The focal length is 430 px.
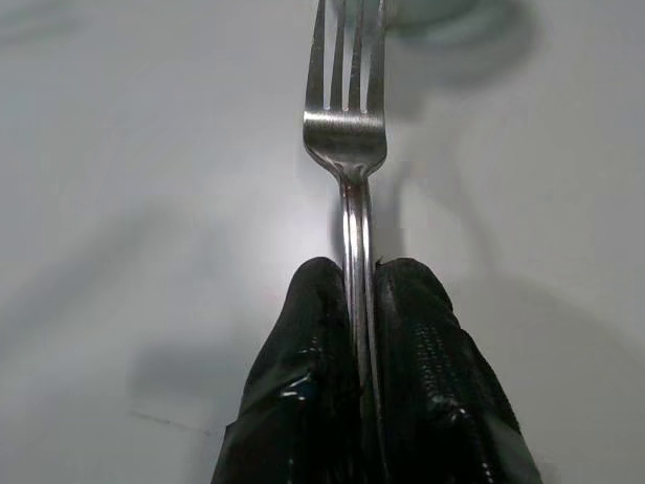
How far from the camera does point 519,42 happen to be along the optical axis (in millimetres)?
162

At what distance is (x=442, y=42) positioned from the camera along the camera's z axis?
16.6 cm

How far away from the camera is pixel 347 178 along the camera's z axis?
11.0 cm

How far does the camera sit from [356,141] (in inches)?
4.48

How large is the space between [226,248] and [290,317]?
0.212 feet

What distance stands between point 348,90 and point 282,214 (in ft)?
0.142

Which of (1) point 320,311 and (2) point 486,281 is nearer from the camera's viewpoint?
(1) point 320,311

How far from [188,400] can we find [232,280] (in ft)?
0.116

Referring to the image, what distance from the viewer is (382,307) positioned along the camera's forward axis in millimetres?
81

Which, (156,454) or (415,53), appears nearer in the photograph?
(156,454)

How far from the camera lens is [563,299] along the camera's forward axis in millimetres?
116

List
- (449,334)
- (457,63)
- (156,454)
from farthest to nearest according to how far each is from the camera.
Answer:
(457,63) → (156,454) → (449,334)

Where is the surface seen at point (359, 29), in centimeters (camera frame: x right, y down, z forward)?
(1.1, -6.2, 12.3)

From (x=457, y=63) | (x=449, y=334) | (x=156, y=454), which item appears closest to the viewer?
(x=449, y=334)

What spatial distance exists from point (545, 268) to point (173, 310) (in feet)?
0.358

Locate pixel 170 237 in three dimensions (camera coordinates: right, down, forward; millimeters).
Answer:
(-49, -1, 137)

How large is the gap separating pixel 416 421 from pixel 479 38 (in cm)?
15.6

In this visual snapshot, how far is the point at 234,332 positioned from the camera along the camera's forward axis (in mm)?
122

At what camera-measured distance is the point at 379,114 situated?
0.113m

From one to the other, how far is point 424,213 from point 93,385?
0.362ft

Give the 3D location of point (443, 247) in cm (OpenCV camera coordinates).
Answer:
(3.7, 0.2, 13.0)

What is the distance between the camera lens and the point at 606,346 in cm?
10.8

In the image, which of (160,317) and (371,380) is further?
(160,317)
